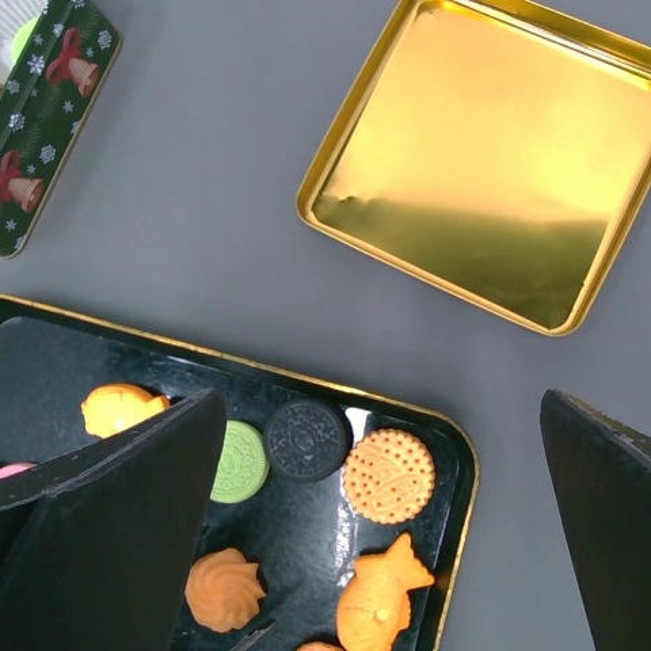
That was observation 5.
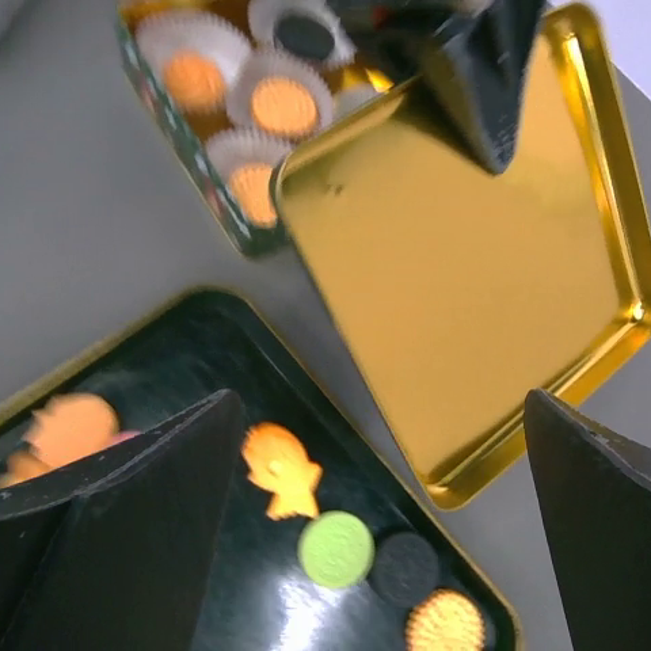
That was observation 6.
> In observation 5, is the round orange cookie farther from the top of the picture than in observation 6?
Yes.
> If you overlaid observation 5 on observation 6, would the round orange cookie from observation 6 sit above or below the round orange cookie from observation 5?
Above.
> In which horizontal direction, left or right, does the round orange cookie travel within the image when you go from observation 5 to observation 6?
Left.
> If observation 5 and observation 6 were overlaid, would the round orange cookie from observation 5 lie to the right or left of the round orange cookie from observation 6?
Right.
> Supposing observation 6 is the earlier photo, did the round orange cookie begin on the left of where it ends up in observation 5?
Yes.
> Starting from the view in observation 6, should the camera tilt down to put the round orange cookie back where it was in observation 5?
No.
